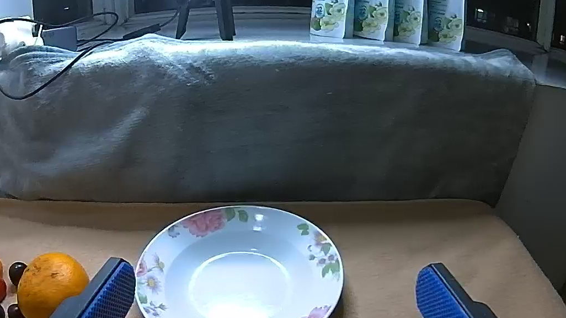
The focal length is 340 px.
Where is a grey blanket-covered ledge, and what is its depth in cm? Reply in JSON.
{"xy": [152, 118], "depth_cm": 32.4}
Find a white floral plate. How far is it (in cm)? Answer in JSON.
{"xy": [241, 280], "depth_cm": 29.7}
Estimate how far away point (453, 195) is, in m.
0.387
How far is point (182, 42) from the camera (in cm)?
33.1
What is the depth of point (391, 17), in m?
0.453
